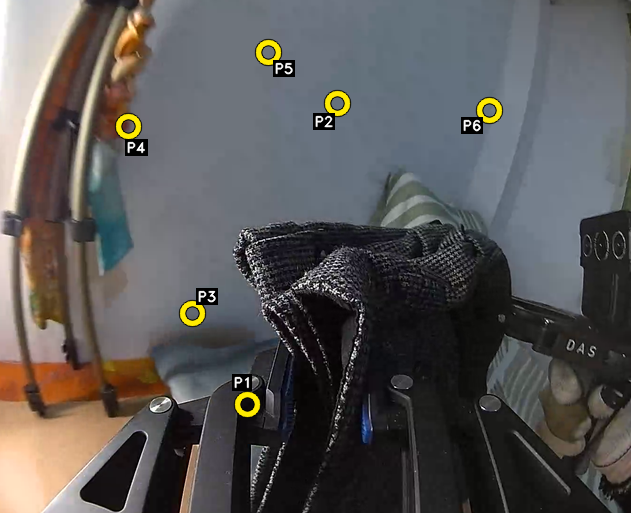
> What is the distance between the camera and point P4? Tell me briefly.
Somewhere near 8.0 inches.
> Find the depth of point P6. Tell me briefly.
About 31.4 inches from the camera.
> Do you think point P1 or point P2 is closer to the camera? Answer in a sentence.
Point P1 is closer to the camera.
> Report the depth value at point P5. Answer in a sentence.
Its depth is about 12.6 inches.
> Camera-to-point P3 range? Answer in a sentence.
The depth is 16.8 inches.
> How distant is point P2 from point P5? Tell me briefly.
Approximately 6.1 inches.
